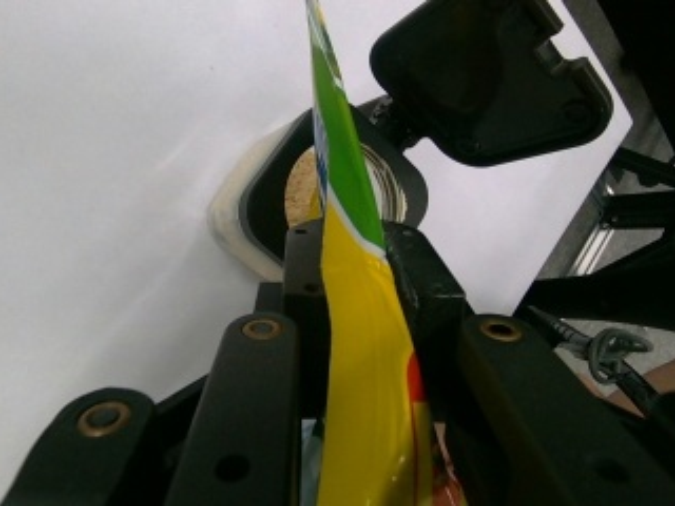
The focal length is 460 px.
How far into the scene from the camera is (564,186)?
1.251 feet

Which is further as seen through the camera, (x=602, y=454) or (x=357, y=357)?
(x=357, y=357)

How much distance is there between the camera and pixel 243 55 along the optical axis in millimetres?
257

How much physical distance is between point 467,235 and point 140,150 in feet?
0.744

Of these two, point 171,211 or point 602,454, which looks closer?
point 602,454

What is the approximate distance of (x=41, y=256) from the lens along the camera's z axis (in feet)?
0.701

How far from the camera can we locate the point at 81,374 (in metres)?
0.224

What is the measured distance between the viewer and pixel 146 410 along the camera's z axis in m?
0.060

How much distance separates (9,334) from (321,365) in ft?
0.646

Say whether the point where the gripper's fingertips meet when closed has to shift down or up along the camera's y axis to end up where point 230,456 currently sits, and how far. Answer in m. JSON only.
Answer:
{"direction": "down", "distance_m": 0.022}

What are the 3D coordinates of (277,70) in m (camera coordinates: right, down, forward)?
(-0.036, -0.107, 0.267)

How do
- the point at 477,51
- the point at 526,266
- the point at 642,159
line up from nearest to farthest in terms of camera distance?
the point at 477,51 → the point at 526,266 → the point at 642,159

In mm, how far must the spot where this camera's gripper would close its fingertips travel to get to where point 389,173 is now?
107

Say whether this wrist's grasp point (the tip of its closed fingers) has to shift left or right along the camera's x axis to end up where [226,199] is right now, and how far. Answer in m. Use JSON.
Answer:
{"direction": "left", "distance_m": 0.065}

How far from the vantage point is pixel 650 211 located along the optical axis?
4.308 ft

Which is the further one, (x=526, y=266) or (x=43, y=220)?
(x=526, y=266)

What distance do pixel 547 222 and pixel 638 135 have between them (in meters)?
1.298

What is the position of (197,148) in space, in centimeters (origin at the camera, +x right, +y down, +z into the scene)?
(-7.8, -5.8, 24.7)

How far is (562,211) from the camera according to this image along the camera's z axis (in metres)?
0.381

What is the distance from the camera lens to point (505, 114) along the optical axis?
176 mm

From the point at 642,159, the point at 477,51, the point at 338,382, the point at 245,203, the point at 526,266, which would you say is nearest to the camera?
the point at 338,382

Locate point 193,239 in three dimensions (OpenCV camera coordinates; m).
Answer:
(-0.080, -0.008, 0.248)

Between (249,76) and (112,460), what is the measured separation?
244 mm

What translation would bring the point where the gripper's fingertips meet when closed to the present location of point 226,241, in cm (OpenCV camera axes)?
(-6.5, -0.9, 14.2)

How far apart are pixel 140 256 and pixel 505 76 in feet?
0.619

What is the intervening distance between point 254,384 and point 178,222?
0.199m

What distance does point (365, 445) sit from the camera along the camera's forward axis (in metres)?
0.068
